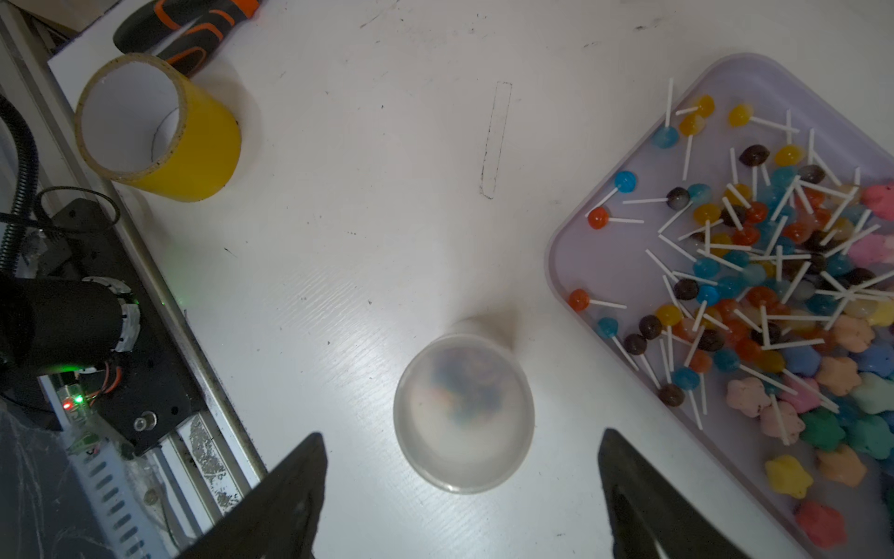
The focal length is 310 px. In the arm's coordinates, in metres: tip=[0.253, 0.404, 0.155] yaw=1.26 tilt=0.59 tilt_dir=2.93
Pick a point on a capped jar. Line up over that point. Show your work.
Capped jar: at (464, 436)
Spot straight below the gripper: (460, 425)
Error right in the image ≈ 0.002 m
Error up in the image ≈ -0.005 m
Image right, in the arm's axes = (cos(yaw), sin(yaw)) = (cos(1.26), sin(1.26)) = (0.306, 0.952)
Image up, in the arm's axes = (-sin(yaw), cos(yaw)) = (-0.952, 0.306)
Move = error right × image right + error up × image up = 0.002 × (0.306, 0.952) + (-0.005) × (-0.952, 0.306) = (0.005, 0.000) m
New position = tip + move = (0.253, 0.404) + (0.005, 0.000) = (0.258, 0.404) m
Distance to move = √(0.005² + 0.000²) = 0.005 m
Lined up already (within 0.02 m)? 0.005 < 0.02, so yes
